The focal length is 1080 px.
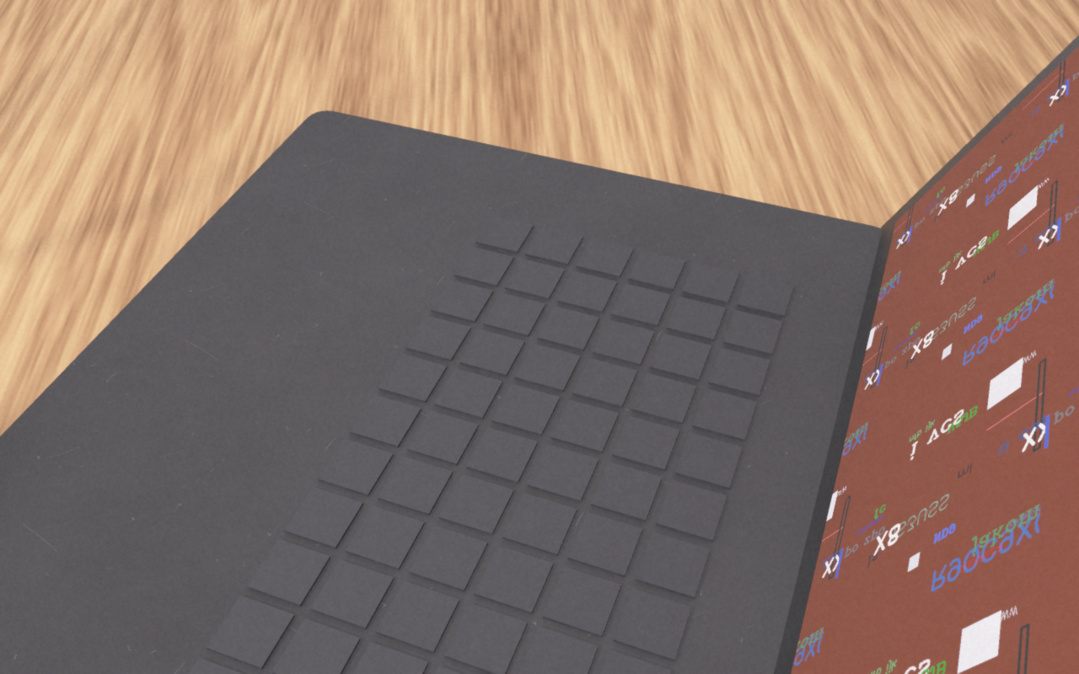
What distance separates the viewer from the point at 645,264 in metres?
0.374

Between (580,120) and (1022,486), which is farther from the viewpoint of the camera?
(580,120)

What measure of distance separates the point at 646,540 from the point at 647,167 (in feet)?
0.628

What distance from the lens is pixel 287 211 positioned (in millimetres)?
399

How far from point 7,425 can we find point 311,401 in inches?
3.92

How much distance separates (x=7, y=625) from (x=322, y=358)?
11.7 centimetres

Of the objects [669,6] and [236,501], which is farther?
[669,6]

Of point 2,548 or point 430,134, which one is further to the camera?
point 430,134

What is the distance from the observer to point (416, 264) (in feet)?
1.238

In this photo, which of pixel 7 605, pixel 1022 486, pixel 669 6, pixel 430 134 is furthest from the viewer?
pixel 669 6

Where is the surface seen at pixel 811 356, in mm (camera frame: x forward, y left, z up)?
(343, -87, -6)

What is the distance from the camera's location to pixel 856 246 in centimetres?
38.2

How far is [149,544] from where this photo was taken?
0.294 meters

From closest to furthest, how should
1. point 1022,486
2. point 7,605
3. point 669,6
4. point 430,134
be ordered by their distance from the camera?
1. point 1022,486
2. point 7,605
3. point 430,134
4. point 669,6

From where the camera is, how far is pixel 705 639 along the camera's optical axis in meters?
0.272

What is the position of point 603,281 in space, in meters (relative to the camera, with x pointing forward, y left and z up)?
(0.368, -0.022, 0.019)

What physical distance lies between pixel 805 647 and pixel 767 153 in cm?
24.2

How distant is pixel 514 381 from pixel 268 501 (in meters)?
0.083

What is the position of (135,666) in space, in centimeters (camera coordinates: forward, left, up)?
(26.8, 10.1, -8.2)

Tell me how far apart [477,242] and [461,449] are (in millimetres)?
96

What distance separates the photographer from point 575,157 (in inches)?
17.45

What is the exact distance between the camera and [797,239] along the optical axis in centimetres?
38.5

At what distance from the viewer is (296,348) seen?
1.142ft
